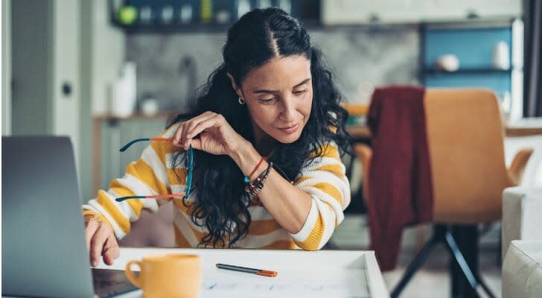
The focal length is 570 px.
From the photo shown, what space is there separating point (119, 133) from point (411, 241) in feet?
7.19

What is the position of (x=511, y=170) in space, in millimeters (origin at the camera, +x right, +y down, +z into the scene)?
(939, 86, 2236)

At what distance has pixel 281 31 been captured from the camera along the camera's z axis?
119 cm

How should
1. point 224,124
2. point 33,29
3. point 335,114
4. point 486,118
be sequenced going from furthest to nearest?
1. point 33,29
2. point 486,118
3. point 335,114
4. point 224,124

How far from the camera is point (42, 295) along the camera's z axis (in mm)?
683

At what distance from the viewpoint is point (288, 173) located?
1229 mm

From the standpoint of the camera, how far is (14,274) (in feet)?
2.25

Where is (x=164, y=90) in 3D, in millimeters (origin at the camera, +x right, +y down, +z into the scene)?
(-861, -474, 4652)

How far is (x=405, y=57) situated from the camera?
4.32m

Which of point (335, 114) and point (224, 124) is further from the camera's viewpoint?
point (335, 114)

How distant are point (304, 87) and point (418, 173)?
4.03 ft

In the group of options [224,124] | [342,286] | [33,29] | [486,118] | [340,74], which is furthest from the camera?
[340,74]

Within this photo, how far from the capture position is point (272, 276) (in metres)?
0.87

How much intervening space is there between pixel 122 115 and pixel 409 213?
2544 mm

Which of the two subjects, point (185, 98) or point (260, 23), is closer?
point (260, 23)

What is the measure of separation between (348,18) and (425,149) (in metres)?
2.05

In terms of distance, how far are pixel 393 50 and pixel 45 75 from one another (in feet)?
8.12

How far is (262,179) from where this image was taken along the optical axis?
3.58 ft

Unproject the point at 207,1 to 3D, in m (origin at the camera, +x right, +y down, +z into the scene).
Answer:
(-0.50, -1.15, 4.47)

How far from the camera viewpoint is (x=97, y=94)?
13.5 feet

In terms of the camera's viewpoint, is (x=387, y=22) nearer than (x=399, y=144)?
No

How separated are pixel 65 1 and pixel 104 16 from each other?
46 cm

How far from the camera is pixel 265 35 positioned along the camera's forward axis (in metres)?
1.18
